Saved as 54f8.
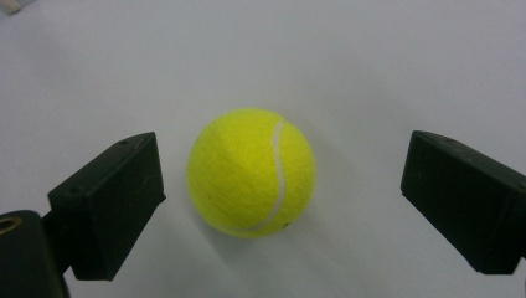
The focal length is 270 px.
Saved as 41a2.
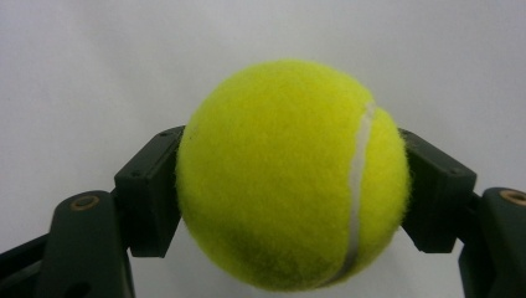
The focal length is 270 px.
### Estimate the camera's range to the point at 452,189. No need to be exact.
7 cm

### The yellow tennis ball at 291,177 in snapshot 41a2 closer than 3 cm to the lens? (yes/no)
no

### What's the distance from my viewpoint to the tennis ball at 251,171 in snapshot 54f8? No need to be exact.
11 cm

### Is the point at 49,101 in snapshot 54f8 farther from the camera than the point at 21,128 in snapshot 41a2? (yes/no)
yes

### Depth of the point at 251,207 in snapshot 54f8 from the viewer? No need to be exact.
12 cm

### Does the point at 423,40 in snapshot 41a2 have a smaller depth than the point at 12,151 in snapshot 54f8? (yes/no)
yes

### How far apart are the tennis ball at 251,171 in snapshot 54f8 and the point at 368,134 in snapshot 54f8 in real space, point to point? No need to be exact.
11 cm

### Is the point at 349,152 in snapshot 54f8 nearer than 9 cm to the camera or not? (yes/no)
no

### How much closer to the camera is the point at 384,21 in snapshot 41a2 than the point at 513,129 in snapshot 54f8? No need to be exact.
5 cm

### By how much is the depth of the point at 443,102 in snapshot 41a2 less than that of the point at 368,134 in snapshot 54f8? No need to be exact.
5 cm

